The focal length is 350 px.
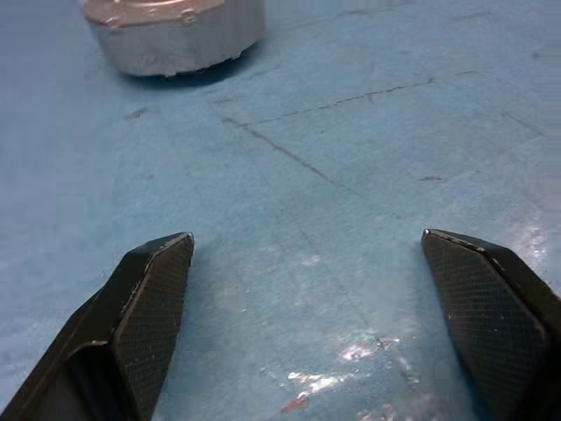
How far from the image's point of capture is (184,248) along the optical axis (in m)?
0.099

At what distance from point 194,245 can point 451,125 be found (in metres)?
0.115

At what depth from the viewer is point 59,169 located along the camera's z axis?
0.147 metres

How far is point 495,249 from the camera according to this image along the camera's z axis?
76mm

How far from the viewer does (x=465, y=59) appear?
17.4 centimetres

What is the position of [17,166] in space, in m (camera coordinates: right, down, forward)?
(-0.118, -0.021, 0.151)

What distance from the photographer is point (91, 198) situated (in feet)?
0.438

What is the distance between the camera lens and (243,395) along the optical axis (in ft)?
0.276

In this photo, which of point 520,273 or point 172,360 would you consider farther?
point 172,360

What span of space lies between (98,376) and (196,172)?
9.1cm

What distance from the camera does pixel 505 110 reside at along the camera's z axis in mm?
146

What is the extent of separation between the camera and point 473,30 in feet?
0.632

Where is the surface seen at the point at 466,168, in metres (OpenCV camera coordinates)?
(0.069, -0.016, 0.127)

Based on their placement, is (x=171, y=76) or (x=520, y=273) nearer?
(x=520, y=273)

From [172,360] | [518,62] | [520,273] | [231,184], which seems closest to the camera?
[520,273]

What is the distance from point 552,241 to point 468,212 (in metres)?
0.025

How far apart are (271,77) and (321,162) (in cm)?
7.0

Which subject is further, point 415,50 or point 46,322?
point 415,50

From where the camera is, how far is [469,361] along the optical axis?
8.2 cm

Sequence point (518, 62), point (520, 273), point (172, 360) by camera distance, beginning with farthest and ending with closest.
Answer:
point (518, 62) > point (172, 360) > point (520, 273)

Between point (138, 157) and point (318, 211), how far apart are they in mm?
82

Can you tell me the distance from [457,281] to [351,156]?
0.068m

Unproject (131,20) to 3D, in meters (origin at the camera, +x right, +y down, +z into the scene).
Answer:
(-0.070, -0.090, 0.159)
